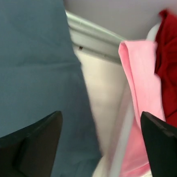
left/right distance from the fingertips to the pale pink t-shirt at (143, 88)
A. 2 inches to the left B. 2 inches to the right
B.

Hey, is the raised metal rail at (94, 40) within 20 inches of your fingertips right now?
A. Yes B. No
A.

